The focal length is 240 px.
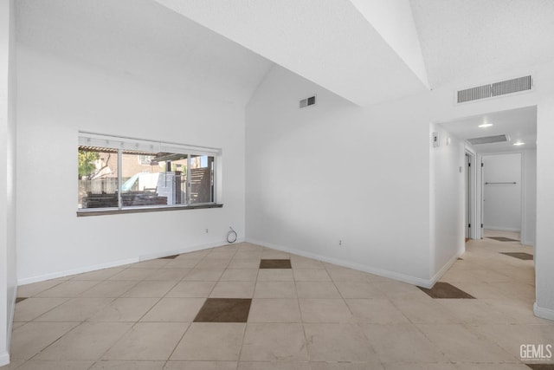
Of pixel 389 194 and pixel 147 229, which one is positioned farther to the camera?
pixel 147 229

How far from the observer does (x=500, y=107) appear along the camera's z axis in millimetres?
2383

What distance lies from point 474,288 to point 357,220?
1.47m

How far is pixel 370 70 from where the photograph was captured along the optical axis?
2.33 m

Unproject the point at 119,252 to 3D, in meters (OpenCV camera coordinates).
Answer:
(-2.38, 1.02, 3.68)

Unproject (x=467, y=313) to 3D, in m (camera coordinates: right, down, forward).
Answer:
(1.76, 1.18, 2.24)

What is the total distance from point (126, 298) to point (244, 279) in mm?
1299

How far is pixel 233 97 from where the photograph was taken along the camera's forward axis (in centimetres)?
491

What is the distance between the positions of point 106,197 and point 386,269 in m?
4.16

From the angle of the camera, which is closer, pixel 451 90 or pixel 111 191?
pixel 451 90

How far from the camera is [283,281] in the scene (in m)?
3.07

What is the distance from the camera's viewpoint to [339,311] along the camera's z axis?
2285 millimetres

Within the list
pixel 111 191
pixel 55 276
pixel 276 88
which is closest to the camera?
pixel 55 276

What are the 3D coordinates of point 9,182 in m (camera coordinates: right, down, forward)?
(-1.99, -0.02, 1.80)

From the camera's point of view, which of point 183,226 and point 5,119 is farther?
point 183,226

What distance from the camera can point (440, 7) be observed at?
2.12m

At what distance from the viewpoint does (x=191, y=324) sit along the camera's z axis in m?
2.09

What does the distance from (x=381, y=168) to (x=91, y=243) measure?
13.5 ft

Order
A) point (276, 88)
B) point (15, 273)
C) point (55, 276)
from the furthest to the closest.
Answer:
point (276, 88), point (55, 276), point (15, 273)

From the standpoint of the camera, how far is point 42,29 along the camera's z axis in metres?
2.85

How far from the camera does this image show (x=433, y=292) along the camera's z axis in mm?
2691

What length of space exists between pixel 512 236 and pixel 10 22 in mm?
8808

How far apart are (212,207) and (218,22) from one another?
3601mm
